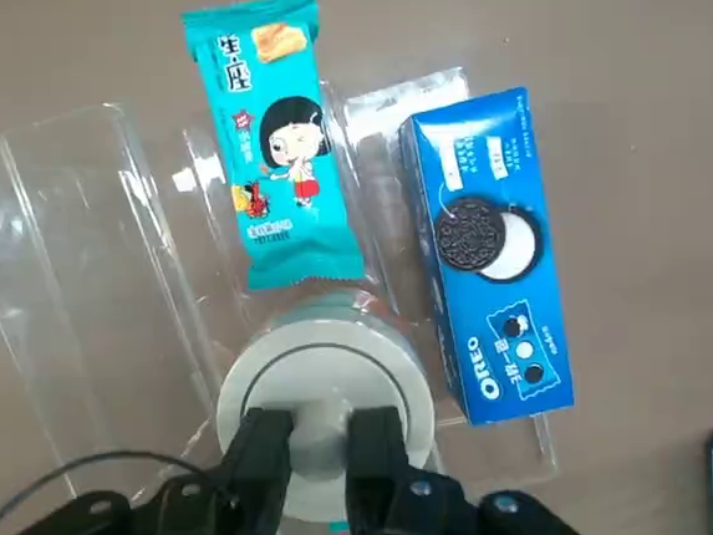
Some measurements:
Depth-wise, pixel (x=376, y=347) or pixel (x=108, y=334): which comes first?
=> Pixel (x=376, y=347), I think.
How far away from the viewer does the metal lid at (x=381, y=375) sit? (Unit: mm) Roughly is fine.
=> It's about 163 mm away.
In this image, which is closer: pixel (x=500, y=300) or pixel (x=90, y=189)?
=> Pixel (x=500, y=300), it seems.
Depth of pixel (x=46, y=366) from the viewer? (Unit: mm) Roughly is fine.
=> 342 mm or so.
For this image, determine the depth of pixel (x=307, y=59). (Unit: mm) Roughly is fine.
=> Looks like 200 mm.
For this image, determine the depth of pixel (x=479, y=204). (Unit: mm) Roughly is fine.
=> 252 mm from the camera.
